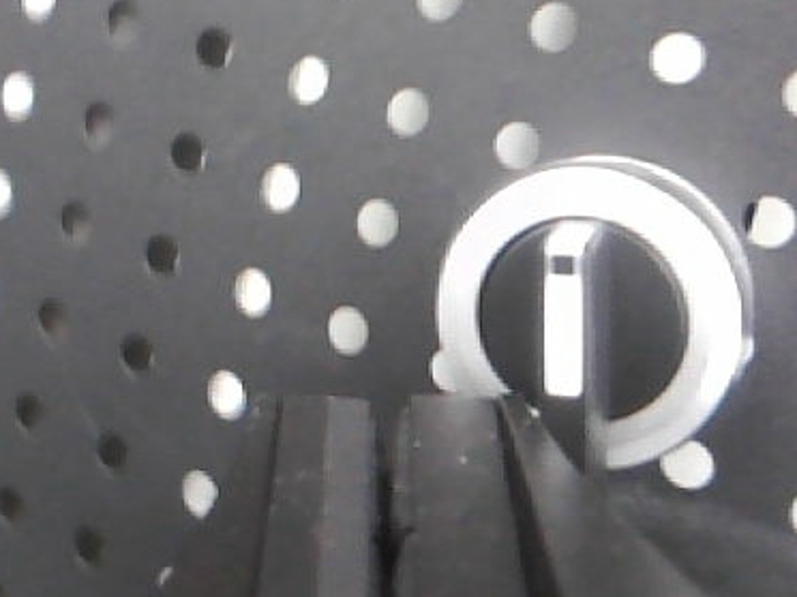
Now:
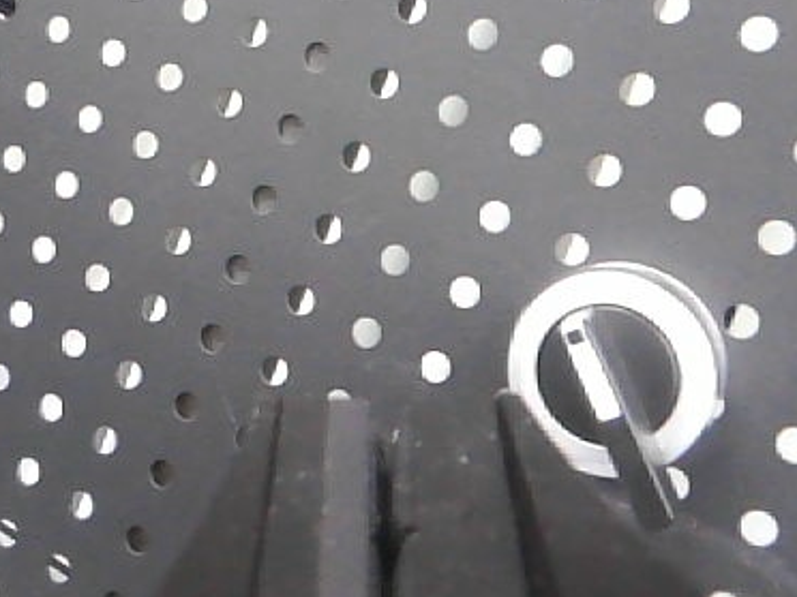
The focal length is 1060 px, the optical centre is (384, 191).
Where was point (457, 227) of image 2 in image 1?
[359, 132]
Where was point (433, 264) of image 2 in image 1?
[332, 187]
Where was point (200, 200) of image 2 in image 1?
[18, 134]
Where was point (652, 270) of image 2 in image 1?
[635, 162]
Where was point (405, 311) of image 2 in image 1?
[301, 257]
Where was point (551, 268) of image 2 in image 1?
[492, 175]
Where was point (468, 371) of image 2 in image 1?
[391, 331]
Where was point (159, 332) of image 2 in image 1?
out of view
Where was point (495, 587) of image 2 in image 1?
on the gripper
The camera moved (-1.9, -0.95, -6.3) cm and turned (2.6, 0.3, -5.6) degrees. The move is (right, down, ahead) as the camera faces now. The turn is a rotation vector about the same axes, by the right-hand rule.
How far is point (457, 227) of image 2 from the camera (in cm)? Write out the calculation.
Same point in image 1: (359, 132)
Lens distortion: small
Without the rotation = (359, 132) rotated by (-2.6, -0.3, 5.6) degrees = (357, 178)
Parallax in x = 357 - 457 = -100 px
Pixels from centre = 357 - 384 = -27 px
Depth = (focal length · move right - pixels from centre · move ahead) / parallax = (1060 · (-1.9) - (-27) · (-6.3)) / (-100) = (-2014 - 170.1) / (-100) = -2184.1 / (-100) = 21.8 cm
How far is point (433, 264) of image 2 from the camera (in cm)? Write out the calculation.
Same point in image 1: (332, 187)
Lens distortion: small
Without the rotation = (332, 187) rotated by (-2.6, -0.3, 5.6) degrees = (325, 230)
Parallax in x = 325 - 433 = -108 px
Pixels from centre = 325 - 384 = -59 px
Depth = (focal length · move right - pixels from centre · move ahead) / parallax = (1060 · (-1.9) - (-59) · (-6.3)) / (-108) = (-2014 - 371.7) / (-108) = -2385.7 / (-108) = 22.1 cm
